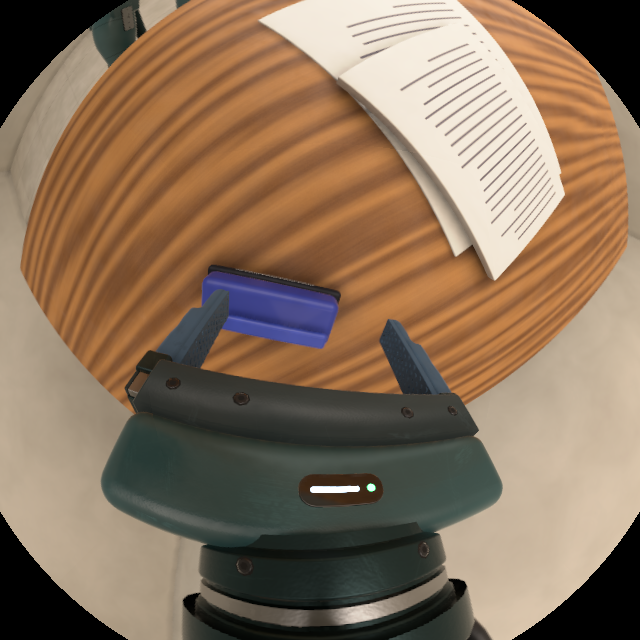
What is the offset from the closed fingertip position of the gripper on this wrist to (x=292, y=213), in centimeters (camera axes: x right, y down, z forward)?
(-2.0, -10.4, 5.4)

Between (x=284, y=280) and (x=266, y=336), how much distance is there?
0.062 metres

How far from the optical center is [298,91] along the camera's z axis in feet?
0.453

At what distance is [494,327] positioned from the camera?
29.7 centimetres

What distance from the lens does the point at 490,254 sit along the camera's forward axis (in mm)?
214

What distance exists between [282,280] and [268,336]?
0.199ft

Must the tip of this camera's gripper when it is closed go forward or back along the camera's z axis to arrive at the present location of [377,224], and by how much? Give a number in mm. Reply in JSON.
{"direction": "forward", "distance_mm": 63}

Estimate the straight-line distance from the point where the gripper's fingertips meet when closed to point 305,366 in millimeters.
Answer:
167

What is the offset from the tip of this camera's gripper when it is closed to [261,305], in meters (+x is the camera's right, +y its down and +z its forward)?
(-0.048, -0.012, 0.056)

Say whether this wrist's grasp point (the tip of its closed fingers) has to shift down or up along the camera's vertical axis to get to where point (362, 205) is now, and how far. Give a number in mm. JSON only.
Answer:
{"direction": "up", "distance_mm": 114}

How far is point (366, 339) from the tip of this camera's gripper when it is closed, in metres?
0.154

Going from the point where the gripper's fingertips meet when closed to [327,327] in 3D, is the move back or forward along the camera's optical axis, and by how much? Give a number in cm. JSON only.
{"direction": "forward", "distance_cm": 7.4}

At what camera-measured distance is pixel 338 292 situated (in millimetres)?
244

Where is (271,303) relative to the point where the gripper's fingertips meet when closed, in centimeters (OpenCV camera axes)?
(-3.8, -1.4, 5.6)

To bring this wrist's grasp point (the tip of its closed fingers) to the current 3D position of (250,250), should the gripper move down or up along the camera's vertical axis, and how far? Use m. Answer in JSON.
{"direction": "up", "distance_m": 0.072}

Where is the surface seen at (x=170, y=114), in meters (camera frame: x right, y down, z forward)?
(-0.162, -0.222, 0.130)

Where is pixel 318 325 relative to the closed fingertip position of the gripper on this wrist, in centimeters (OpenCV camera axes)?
(0.6, 0.7, 7.1)

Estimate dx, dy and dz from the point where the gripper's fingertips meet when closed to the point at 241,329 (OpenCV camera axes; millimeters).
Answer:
(-70, 11, 59)

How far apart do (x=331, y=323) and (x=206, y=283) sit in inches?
5.10

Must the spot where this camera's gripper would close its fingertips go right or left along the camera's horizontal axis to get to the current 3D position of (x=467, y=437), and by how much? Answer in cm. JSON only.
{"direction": "right", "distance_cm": 5.7}
